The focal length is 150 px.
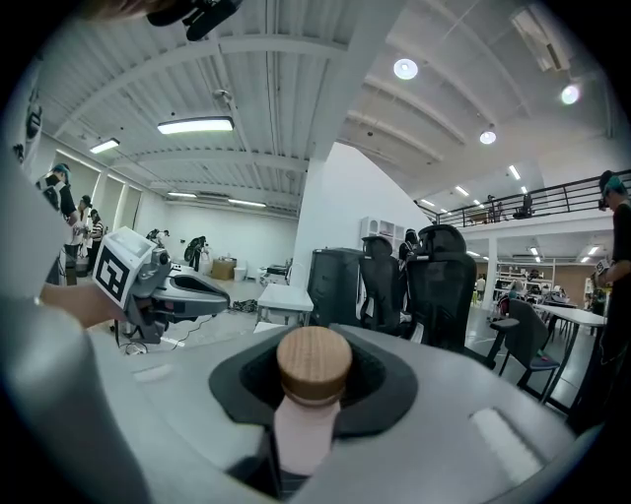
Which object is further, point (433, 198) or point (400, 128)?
point (433, 198)

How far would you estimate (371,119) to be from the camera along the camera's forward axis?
402.9cm

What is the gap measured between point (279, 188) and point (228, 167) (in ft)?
4.60

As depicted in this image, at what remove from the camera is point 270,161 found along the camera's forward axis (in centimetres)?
234.8

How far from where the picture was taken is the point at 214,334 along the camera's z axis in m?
1.62

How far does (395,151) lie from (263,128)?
5.91m

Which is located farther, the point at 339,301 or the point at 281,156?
the point at 281,156

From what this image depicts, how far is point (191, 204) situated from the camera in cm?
434.6

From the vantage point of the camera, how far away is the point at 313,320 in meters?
1.67

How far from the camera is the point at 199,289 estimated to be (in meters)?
0.19

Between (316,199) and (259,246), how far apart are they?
3545mm

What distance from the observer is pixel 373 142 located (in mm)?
4750

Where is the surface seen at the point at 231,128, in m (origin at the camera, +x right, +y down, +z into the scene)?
(-0.986, -1.454, 1.327)

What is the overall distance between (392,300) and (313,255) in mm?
1140

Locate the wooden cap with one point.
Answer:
(314,363)

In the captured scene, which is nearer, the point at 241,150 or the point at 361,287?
the point at 361,287

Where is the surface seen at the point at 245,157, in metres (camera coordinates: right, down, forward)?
(-1.235, -1.698, 2.285)

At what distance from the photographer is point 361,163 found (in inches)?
120.41
